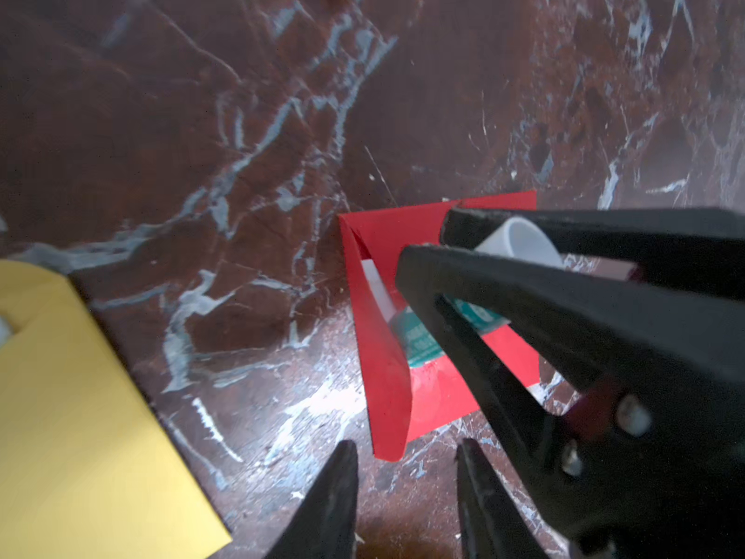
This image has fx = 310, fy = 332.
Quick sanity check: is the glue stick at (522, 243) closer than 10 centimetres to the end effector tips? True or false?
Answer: true
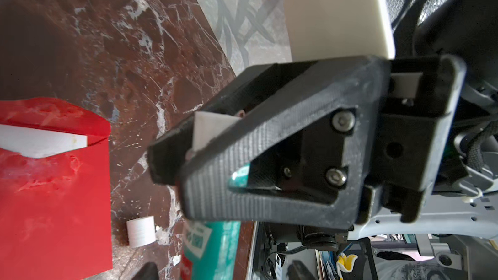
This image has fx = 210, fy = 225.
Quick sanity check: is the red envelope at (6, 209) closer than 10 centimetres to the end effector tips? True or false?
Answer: false
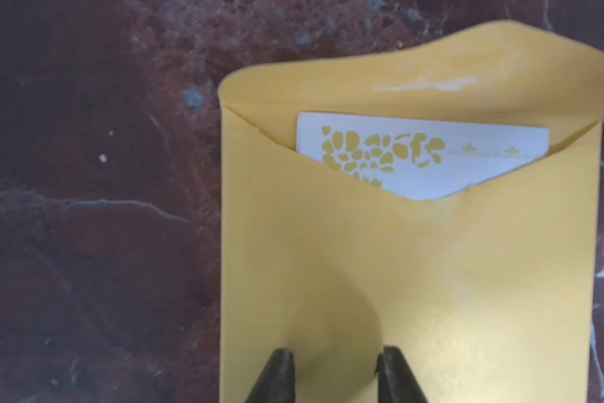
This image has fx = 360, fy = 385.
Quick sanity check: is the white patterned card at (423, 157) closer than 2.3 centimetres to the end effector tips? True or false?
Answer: false
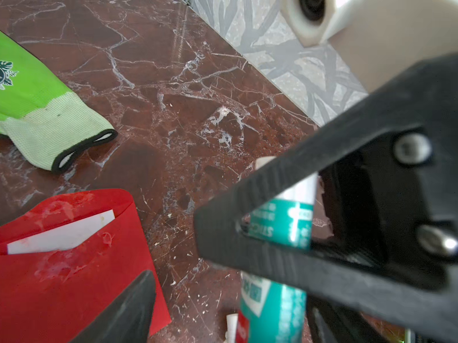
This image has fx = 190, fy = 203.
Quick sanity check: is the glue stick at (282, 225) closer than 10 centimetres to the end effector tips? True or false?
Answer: true
